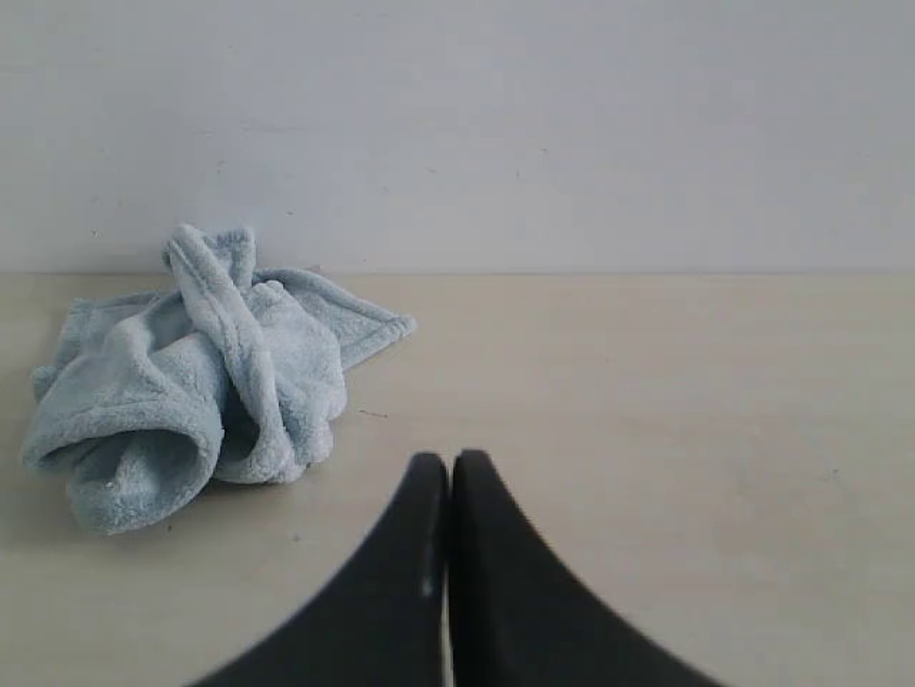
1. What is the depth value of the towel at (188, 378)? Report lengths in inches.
Around 15 inches.
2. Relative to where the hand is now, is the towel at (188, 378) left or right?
The answer is left.
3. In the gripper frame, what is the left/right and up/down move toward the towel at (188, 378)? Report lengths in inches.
Shift 6 inches left and 4 inches down.
